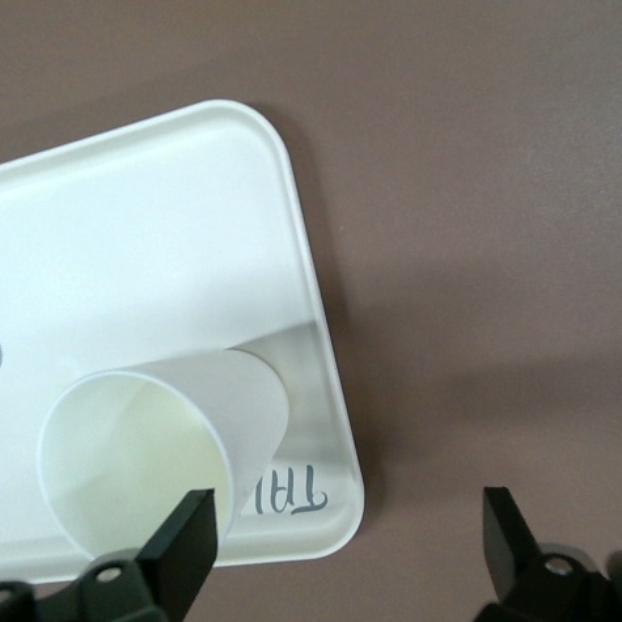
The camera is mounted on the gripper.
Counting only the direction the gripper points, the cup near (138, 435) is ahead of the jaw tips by 6.6 centimetres.
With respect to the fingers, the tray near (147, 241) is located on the left.
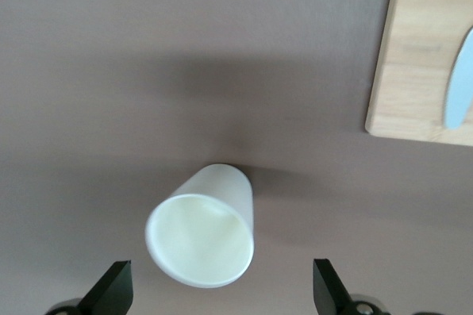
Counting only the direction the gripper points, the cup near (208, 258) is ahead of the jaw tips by 6.5 centimetres.
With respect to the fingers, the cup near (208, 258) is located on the left.
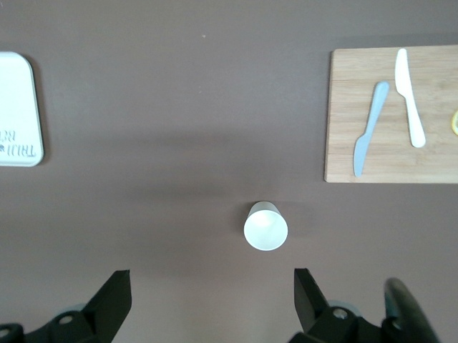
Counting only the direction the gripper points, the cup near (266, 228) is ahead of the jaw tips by 33.1 centimetres.
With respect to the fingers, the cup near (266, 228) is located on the right.
